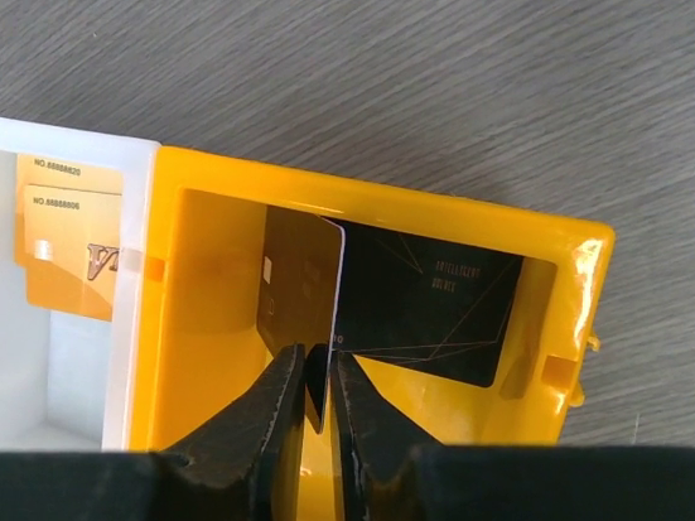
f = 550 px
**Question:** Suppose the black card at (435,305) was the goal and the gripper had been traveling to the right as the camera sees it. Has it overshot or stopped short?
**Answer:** Stopped short.

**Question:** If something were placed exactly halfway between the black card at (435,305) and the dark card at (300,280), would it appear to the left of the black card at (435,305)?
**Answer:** Yes.

